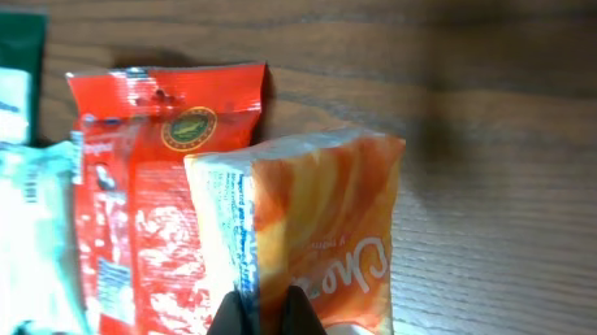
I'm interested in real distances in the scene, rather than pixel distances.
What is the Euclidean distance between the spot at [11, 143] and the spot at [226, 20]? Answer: Roughly 181 millimeters.
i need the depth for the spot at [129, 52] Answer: Roughly 242 millimeters.
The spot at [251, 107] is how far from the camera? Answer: Roughly 204 millimeters.
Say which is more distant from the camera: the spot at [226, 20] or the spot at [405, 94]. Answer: The spot at [226, 20].
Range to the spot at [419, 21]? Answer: Roughly 185 millimeters.
